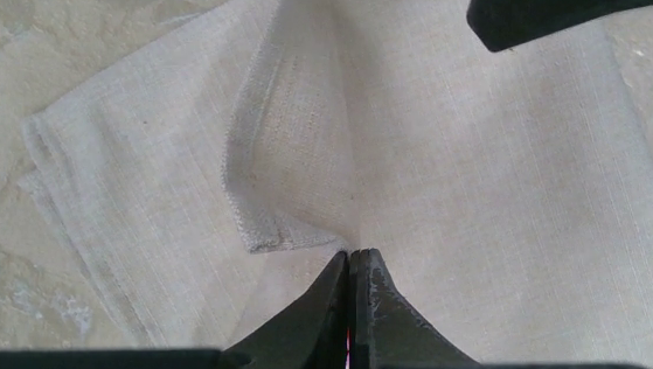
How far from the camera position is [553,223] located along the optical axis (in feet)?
0.723

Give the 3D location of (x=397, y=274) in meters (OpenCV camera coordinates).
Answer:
(0.034, 0.042, 0.232)

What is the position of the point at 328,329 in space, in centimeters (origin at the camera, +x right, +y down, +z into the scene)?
(0.1, 2.7, 9.4)

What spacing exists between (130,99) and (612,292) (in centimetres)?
23.8

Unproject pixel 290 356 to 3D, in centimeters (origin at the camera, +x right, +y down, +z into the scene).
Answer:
(-0.5, 2.7, 7.9)

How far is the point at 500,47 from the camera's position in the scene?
0.108m

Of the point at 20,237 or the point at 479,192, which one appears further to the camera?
the point at 20,237

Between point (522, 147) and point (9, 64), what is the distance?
9.08 inches

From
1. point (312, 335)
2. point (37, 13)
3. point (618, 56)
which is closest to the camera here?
point (312, 335)

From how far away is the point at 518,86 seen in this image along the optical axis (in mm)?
211

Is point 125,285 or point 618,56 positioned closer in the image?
point 618,56

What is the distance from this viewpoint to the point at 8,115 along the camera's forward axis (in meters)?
0.241

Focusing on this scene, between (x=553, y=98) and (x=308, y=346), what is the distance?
0.175 metres

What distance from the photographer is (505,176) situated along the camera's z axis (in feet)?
0.717

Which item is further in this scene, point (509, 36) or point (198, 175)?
point (198, 175)

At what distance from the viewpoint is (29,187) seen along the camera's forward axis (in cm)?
24.5

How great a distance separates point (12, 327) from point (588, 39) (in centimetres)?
29.8

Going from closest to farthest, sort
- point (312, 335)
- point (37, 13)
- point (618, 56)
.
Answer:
point (312, 335) < point (618, 56) < point (37, 13)

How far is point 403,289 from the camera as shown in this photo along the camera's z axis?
9.18 inches

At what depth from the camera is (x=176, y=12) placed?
0.226m

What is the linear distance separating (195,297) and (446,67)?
0.516ft

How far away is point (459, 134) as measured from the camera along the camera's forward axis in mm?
218
